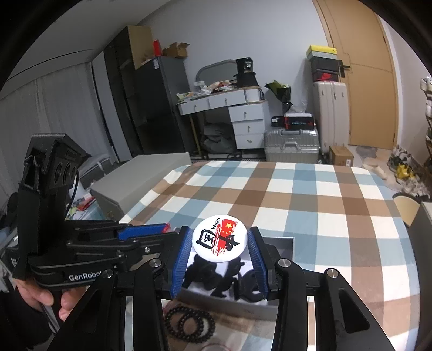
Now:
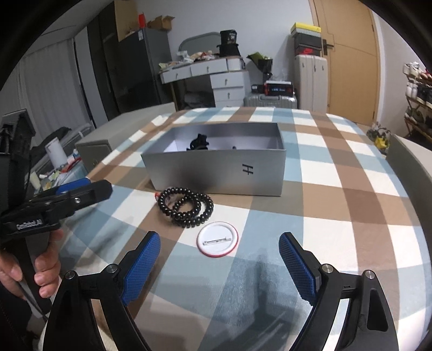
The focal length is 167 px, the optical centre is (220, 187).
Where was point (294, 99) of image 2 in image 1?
[315, 132]
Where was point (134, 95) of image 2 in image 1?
[153, 126]
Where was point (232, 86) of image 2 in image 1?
[252, 119]
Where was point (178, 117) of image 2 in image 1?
[193, 174]
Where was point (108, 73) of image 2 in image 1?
[127, 101]
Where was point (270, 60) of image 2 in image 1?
[289, 88]
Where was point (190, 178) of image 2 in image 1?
[194, 301]
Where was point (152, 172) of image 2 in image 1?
hidden
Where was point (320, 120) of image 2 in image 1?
[345, 183]
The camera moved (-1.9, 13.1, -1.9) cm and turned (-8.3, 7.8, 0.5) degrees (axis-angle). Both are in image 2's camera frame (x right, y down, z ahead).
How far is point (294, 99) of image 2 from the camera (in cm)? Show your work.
Match in image 1: (315, 132)
Lens distortion: too large to triangulate
Depth ≈ 113.9 cm
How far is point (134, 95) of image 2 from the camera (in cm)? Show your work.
Match in image 1: (153, 126)
Lens distortion: too large to triangulate
Depth ≈ 175.7 cm
